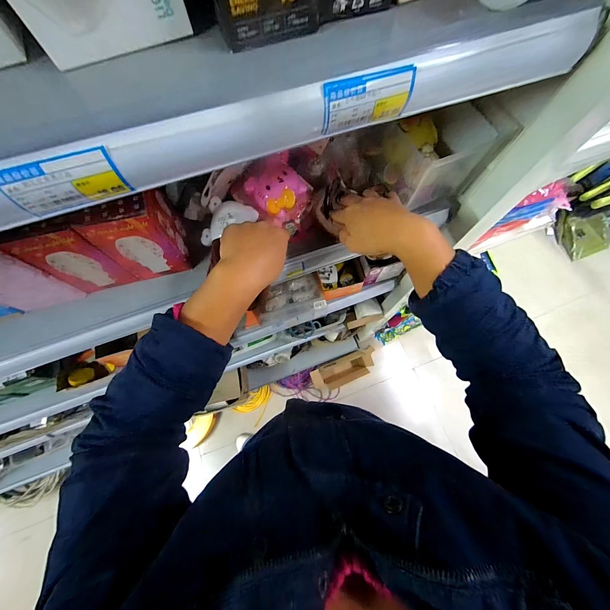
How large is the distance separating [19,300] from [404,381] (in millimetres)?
1496

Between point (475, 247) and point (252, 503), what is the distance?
711 millimetres

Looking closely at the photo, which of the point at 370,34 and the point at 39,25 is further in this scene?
the point at 370,34

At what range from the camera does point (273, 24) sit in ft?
0.63

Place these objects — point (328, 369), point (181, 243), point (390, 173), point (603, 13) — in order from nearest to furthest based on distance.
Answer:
point (603, 13), point (181, 243), point (390, 173), point (328, 369)

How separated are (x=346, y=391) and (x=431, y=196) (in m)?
1.13

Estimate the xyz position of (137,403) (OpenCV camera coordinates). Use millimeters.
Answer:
(-163, 96, 262)

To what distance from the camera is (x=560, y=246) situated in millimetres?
1633

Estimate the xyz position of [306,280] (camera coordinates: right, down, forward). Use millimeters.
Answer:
(3, -61, 678)

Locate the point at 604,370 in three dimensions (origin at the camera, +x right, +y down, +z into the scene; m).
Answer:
(1.536, 0.336, 1.380)

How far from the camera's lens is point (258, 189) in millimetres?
396

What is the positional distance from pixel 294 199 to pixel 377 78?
0.714 ft

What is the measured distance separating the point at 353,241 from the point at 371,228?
29mm

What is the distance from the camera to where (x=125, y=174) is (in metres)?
0.19

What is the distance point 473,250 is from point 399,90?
1.932ft

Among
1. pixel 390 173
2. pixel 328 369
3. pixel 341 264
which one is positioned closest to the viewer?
pixel 390 173

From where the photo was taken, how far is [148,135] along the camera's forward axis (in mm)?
183

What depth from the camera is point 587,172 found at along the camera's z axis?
1567mm

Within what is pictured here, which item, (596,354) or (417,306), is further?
(596,354)

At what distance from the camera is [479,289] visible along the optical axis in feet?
0.93

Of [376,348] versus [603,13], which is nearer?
[603,13]

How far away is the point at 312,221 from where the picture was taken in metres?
0.44

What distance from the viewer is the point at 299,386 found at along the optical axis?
140.9 cm
